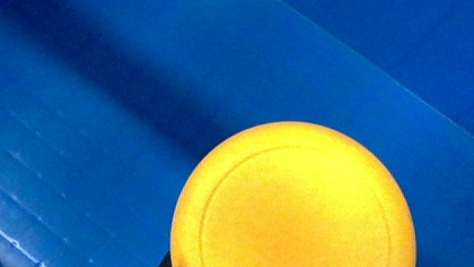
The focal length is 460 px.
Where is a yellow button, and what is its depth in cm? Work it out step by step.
Location: (293, 235)
Edge pixels: (172, 247), (414, 247)
Apparent size = 414 − 172 = 242 px
True size ≈ 3.7 cm
Depth = focal length × true size / apparent size = 460 × 3.7 / 242 = 7.0 cm
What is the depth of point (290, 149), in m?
0.07
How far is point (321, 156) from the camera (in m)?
0.07
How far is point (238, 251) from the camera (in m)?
0.07
